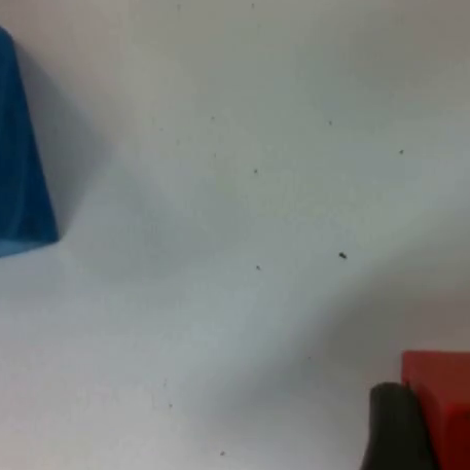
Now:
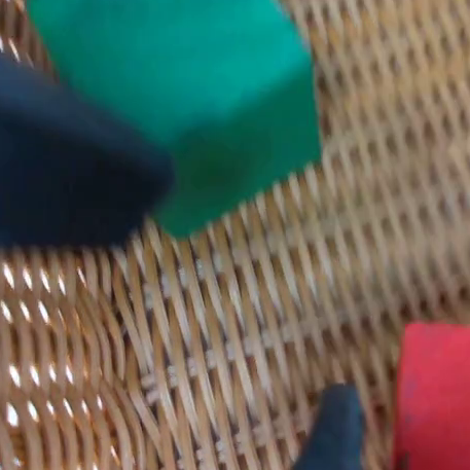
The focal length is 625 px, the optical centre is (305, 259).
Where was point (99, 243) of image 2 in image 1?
moved
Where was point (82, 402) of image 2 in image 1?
out of view
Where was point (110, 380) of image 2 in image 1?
out of view
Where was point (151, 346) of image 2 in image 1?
out of view
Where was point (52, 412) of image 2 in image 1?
out of view
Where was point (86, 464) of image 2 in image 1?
out of view
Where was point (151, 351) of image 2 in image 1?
out of view
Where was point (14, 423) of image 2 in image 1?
out of view
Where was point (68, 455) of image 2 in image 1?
out of view
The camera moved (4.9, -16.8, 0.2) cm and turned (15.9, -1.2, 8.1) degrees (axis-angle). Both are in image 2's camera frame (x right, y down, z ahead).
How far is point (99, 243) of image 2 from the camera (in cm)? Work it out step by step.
In image 1: it moved, so can't triangulate
Estimated depth ~ 10.3 cm
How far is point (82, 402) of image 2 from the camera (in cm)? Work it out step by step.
In image 1: out of view, so can't triangulate
Estimated depth ~ 15.2 cm
